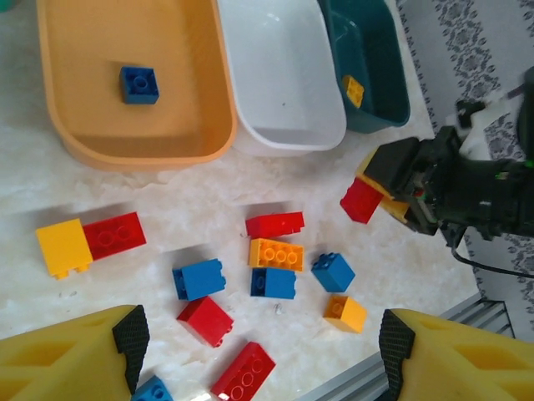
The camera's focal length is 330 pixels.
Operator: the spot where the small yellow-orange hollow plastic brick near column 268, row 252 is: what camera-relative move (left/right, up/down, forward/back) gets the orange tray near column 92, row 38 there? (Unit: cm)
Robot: right 18.2 / down 22.7 / forward 4.4
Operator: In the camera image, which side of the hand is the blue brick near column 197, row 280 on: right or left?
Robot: left
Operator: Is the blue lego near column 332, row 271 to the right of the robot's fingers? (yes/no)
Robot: Yes.
